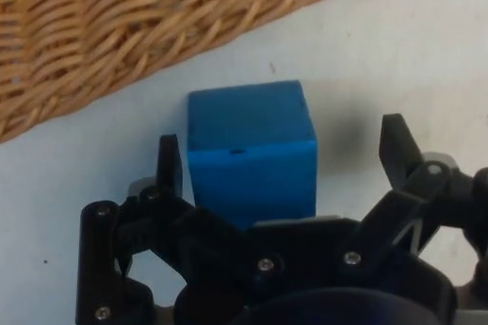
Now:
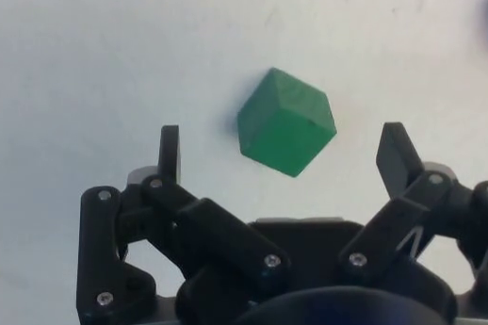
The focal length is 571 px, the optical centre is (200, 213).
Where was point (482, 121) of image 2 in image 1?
out of view
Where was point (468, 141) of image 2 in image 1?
out of view
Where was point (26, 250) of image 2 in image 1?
out of view
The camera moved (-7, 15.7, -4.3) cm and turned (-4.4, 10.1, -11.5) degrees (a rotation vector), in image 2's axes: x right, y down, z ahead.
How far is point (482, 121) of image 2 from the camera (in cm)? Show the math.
Match in image 1: out of view, so can't triangulate
Depth ≈ 45.2 cm
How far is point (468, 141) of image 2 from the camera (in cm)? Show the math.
Match in image 1: out of view, so can't triangulate
Depth ≈ 46.6 cm
